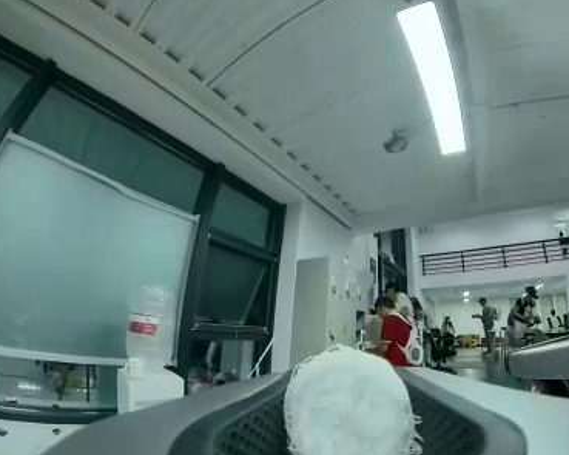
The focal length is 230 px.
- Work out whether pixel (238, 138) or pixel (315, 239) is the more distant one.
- Pixel (315, 239)
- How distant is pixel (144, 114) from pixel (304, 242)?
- 6.3 ft
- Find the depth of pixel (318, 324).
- 6.4 ft
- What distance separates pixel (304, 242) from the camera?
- 8.5 ft
